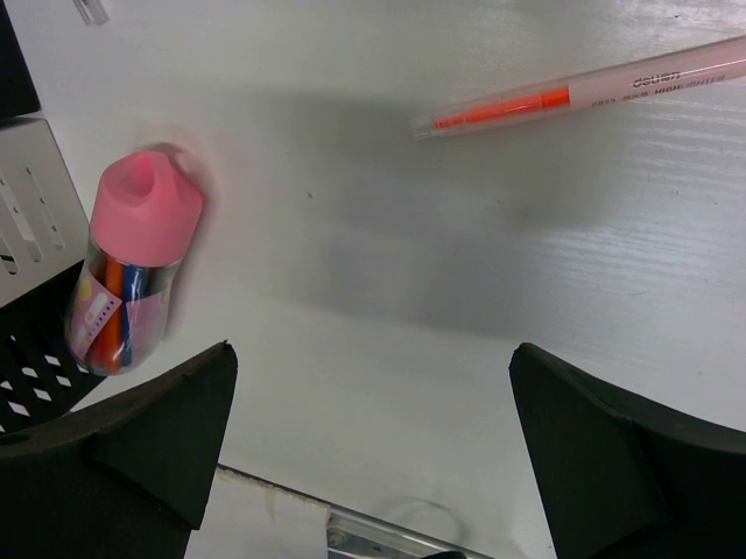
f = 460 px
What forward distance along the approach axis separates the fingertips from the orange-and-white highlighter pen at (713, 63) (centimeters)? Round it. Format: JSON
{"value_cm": 5}
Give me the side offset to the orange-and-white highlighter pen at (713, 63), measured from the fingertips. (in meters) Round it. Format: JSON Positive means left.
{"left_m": -0.10}
